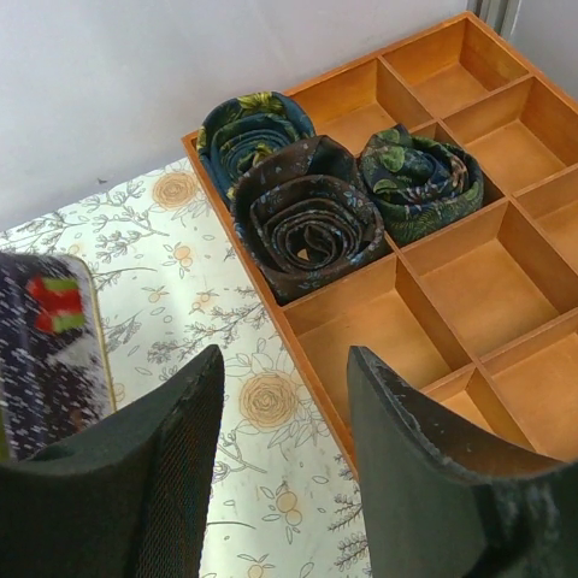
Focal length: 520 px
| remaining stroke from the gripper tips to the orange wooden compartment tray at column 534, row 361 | 3.8 inches |
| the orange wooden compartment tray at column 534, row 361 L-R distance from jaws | right: 6.2 inches |
